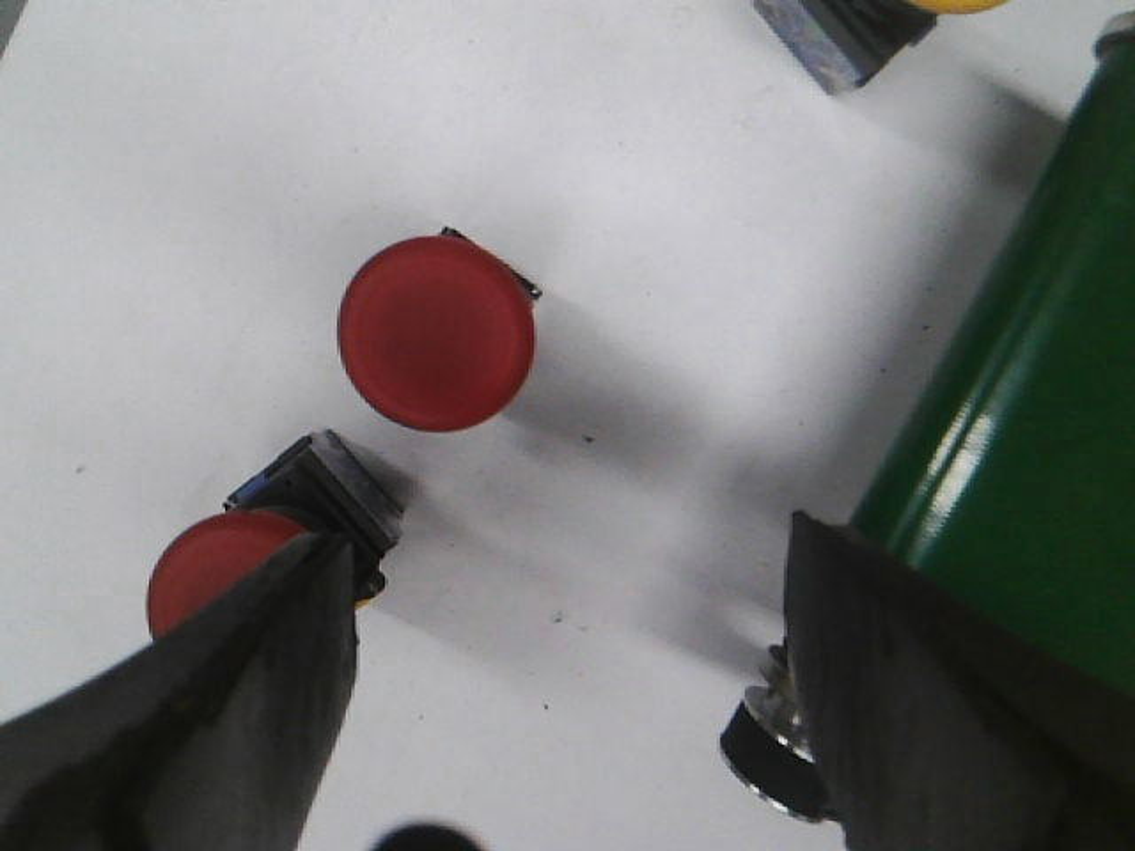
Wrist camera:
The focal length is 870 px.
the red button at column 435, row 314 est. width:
3.8cm.
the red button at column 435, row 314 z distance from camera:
16.8cm.
